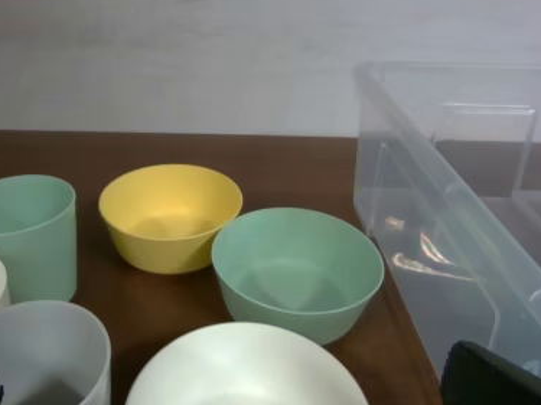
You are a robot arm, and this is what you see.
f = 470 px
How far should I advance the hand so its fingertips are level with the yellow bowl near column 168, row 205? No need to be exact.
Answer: roughly 13 inches
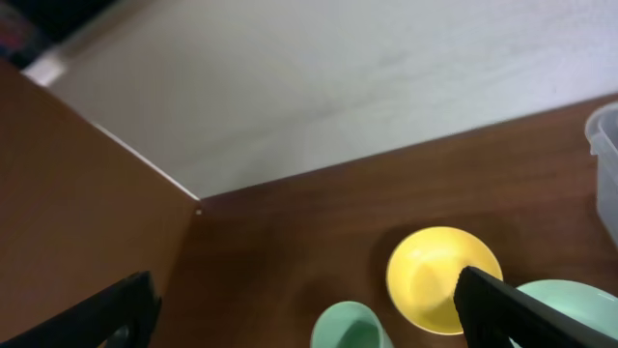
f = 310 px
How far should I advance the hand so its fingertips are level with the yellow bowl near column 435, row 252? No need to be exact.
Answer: roughly 10 inches
